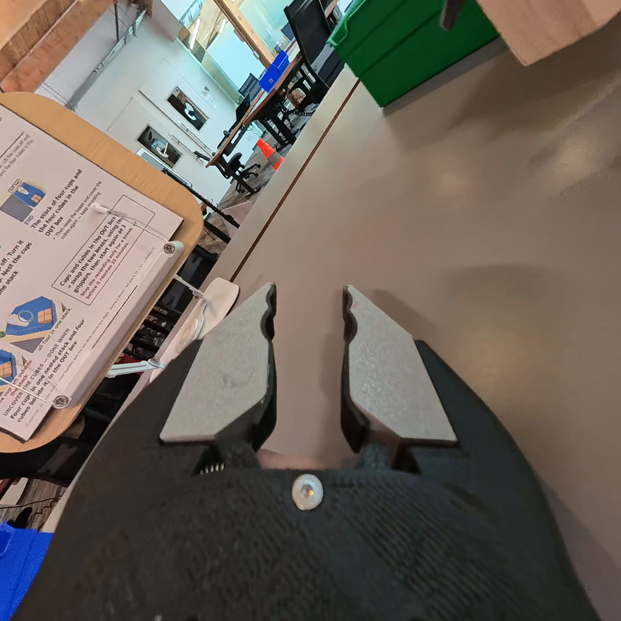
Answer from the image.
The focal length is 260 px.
the spot at (427, 114) depth = 276 mm
the spot at (103, 445) depth estimate = 61 mm
measured depth of the spot at (20, 584) = 190 mm
